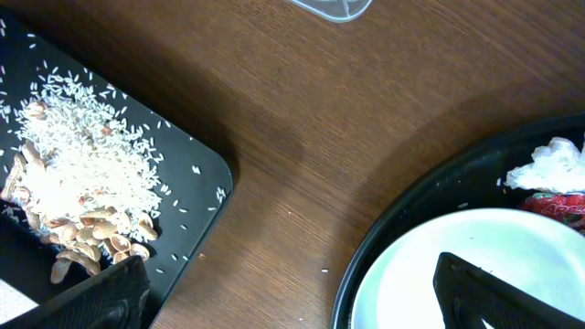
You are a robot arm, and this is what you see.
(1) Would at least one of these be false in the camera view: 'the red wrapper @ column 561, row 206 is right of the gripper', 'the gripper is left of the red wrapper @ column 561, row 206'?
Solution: No.
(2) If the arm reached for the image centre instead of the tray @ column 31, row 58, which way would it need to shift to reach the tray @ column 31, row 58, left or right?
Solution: Left.
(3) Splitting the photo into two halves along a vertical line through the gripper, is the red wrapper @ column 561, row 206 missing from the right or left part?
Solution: Left.
